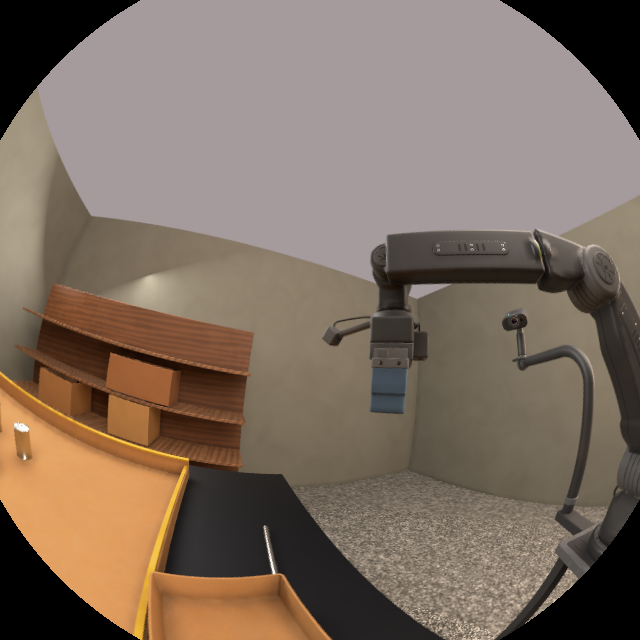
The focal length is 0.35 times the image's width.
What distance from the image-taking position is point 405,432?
265.0 cm

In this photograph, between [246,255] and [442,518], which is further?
[246,255]

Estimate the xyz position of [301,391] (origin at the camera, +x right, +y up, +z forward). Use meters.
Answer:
(-0.195, -0.753, 2.241)

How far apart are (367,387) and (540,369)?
6.601 feet

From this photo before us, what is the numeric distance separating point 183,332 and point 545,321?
3413 mm

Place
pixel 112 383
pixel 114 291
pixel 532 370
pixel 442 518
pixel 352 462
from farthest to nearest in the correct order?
pixel 352 462 → pixel 114 291 → pixel 532 370 → pixel 442 518 → pixel 112 383

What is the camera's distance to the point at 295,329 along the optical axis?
7.801ft

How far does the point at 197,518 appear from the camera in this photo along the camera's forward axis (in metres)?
0.398

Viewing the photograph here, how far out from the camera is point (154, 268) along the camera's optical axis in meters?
1.871

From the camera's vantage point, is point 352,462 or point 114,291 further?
point 352,462

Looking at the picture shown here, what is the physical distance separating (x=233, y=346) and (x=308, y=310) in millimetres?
981

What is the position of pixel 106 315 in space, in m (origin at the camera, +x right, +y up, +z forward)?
(-1.950, 0.041, 1.348)

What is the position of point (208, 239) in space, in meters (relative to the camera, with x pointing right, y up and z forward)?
(-1.274, 0.919, 2.191)

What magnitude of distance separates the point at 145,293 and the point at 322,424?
236.7 centimetres

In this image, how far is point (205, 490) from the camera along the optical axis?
0.582 m

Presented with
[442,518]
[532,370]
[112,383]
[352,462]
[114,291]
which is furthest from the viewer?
[352,462]

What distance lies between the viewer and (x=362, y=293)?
2.862 metres

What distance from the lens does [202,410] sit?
1444mm

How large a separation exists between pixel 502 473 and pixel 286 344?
2780 mm

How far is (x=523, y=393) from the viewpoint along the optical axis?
1.451 metres

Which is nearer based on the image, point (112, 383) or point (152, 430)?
point (112, 383)

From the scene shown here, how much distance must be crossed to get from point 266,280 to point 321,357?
3.438ft

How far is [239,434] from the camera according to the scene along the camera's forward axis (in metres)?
1.644
